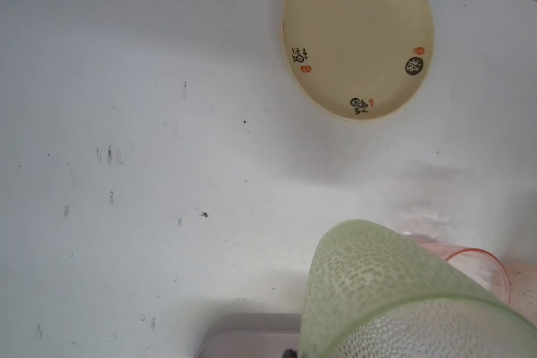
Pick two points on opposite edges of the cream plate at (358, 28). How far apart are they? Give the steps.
Real span ≈ 14.8 cm
Opposite edges: (284, 47), (432, 47)
Apparent span = 432 − 284 = 148 px
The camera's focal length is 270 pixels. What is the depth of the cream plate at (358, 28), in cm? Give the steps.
Distance from the camera = focal length × real span ÷ apparent span = 270 × 14.8 ÷ 148 = 27.0 cm
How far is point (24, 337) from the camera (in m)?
0.245
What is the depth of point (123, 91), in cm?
24.6
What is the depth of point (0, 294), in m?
0.241
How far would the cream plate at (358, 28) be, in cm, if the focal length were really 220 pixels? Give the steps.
Distance from the camera = focal length × real span ÷ apparent span = 220 × 14.8 ÷ 148 = 22.0 cm
